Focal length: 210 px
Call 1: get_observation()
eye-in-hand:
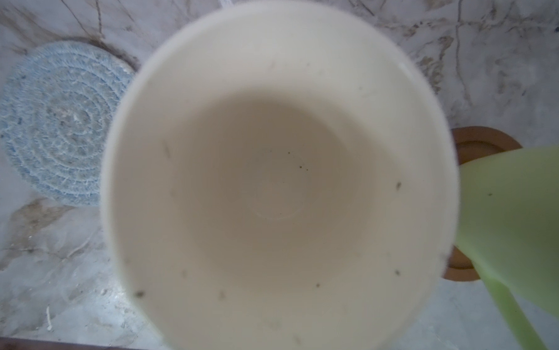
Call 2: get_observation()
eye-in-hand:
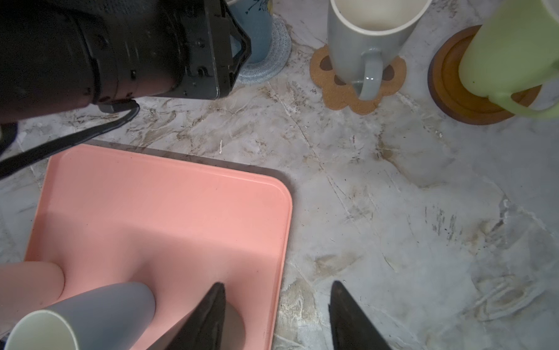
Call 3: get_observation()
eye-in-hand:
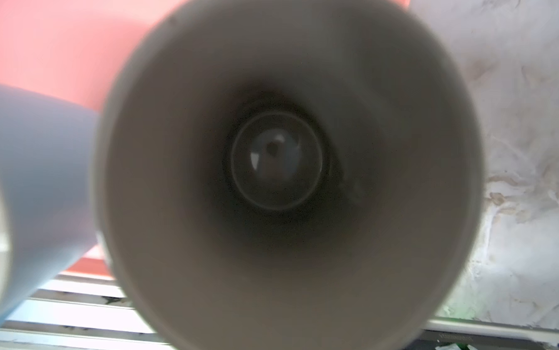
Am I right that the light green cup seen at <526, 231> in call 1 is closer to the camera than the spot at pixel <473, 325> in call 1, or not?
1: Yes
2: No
1
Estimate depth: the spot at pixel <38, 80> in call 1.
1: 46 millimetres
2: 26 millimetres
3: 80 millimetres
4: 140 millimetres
4
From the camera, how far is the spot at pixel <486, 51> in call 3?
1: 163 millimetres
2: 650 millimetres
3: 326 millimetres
1
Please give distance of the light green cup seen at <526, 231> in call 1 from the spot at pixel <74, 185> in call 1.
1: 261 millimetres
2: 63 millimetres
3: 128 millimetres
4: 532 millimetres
1
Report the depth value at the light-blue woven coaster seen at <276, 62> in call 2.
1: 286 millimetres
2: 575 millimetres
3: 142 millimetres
1
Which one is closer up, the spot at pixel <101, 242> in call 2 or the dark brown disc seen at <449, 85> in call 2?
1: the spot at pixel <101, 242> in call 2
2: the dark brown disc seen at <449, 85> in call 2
2
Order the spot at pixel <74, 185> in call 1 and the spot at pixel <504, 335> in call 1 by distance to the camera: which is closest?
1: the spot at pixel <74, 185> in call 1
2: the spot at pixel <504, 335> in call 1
1
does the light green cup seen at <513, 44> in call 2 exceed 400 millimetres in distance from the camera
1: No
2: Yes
1
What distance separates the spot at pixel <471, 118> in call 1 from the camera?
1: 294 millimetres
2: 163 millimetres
2
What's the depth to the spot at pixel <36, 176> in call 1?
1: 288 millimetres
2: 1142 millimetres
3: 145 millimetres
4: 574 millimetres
3
